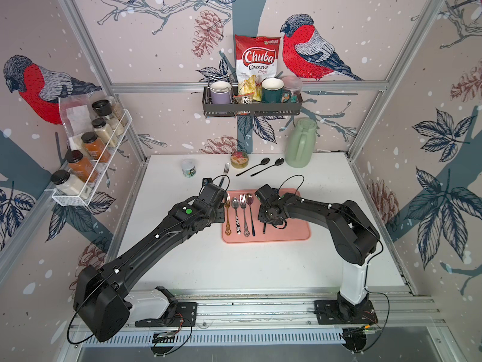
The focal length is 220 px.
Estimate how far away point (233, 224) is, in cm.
96.3
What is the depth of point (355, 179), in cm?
113.3
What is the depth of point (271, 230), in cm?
92.6
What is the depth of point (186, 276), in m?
0.837
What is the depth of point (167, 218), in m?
0.530
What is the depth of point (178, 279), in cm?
83.4
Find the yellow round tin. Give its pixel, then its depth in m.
(239, 160), 1.170 m
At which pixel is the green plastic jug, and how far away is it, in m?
(298, 150), 1.031 m
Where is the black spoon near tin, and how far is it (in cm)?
(266, 160), 120.3 cm
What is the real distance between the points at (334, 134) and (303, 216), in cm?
75.4
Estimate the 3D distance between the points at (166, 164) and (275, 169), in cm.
60.2
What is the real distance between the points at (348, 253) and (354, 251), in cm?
2.5
